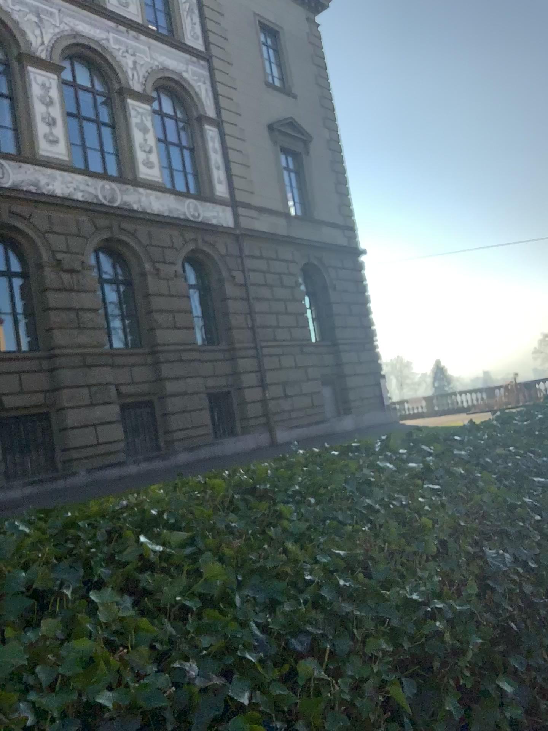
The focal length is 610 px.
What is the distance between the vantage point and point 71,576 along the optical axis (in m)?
1.16

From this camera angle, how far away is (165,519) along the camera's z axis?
150 centimetres

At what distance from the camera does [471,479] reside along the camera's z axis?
2262 mm

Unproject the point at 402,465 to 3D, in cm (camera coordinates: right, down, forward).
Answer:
(47, 39, 223)

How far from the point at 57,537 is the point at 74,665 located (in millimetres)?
419

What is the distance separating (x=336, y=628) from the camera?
1.23m

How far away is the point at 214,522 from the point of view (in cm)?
148

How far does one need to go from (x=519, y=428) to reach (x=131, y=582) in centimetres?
248

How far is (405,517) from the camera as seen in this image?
1.81 metres

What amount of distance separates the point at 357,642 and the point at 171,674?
403 millimetres

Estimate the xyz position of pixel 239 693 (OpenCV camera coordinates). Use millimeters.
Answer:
(-53, 546, 994)

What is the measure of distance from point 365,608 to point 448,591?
0.36 metres

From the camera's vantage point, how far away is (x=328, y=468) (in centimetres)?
208

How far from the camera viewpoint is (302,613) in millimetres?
1221

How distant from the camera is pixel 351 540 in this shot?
61.4 inches

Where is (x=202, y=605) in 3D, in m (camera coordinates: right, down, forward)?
(-0.14, 0.50, 1.23)
